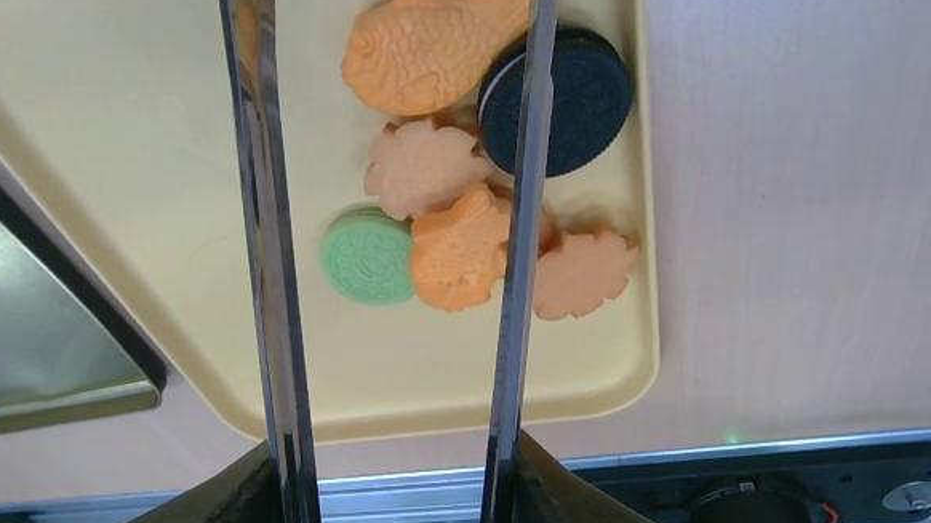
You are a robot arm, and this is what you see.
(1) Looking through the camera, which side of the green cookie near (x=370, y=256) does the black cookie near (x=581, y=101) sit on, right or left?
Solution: right
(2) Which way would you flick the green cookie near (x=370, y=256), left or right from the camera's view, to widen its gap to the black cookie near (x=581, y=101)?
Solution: left
